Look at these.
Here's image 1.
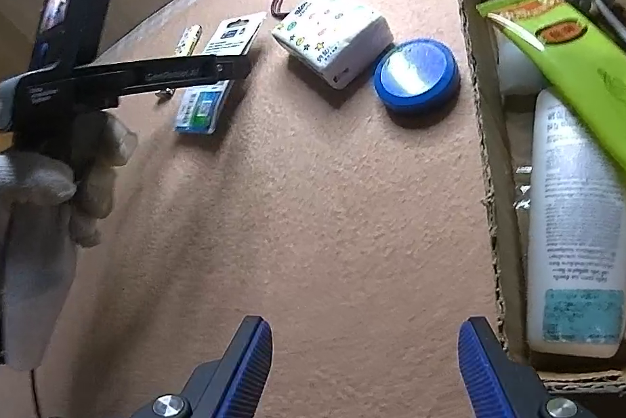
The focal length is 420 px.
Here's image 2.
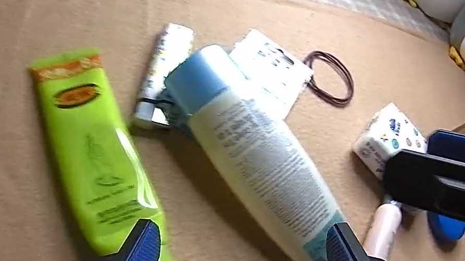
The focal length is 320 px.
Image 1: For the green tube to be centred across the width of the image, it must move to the left.
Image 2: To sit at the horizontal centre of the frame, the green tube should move right.
